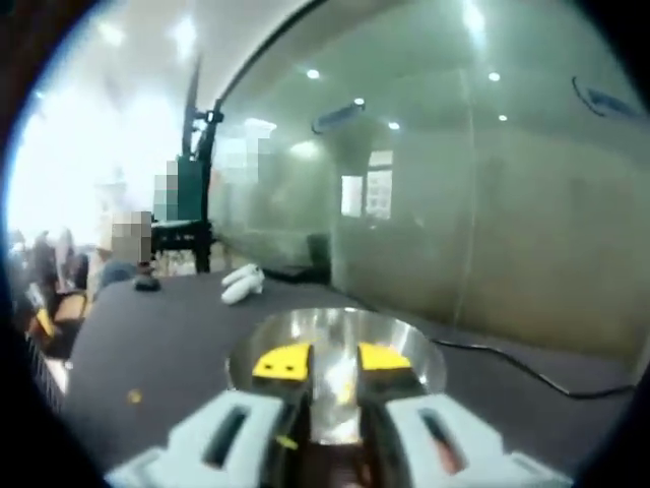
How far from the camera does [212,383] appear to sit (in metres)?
0.205

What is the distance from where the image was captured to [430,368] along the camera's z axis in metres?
0.170

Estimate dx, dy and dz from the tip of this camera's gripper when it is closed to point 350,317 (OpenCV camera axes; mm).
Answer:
(11, 36, 134)

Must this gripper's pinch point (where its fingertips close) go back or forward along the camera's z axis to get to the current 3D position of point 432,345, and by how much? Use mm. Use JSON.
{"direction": "forward", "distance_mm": 63}

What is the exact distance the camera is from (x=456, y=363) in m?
0.262

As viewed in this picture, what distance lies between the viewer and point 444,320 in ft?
1.381

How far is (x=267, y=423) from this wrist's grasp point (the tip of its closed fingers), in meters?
0.089

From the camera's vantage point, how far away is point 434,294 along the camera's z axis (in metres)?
0.441

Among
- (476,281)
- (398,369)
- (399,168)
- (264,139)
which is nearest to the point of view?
(398,369)

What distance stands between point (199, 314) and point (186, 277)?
11.95 inches

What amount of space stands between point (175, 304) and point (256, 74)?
5.073 ft

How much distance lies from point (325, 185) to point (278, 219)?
322 millimetres

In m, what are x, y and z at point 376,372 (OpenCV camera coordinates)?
(0.018, 0.053, 0.077)

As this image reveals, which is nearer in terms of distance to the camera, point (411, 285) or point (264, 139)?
point (411, 285)

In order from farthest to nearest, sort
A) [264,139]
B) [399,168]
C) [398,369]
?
[264,139] > [399,168] > [398,369]

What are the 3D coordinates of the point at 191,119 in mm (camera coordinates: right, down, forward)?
(-438, -391, 462)

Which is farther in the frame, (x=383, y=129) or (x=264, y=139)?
(x=264, y=139)

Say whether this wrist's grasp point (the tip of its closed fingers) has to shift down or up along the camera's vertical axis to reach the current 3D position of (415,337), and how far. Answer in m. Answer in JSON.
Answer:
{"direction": "down", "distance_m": 0.047}

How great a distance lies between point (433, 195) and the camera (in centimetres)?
42.3

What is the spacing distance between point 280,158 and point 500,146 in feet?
2.651

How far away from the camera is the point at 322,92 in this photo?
2.041 ft

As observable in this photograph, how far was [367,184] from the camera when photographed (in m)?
0.548

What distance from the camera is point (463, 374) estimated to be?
233 millimetres

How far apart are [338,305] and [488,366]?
0.361 meters

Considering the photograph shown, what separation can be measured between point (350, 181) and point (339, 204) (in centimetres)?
8.1

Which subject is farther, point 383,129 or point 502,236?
point 383,129

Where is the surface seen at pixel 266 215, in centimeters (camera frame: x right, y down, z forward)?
(-31.9, -14.9, 97.5)
